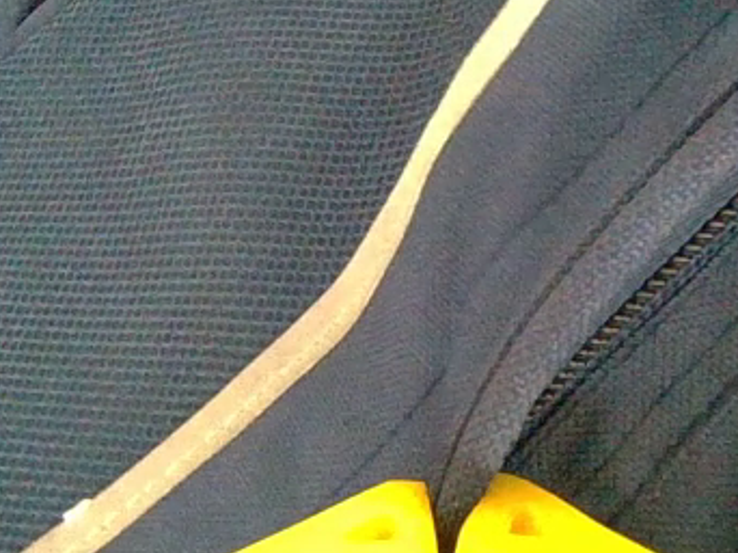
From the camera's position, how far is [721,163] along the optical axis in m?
0.089

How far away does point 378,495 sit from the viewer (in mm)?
89

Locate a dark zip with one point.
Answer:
(719, 217)

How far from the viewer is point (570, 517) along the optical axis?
8.1cm

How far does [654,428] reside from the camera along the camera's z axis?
0.350 feet

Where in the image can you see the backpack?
(290, 122)

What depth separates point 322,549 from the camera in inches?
3.00
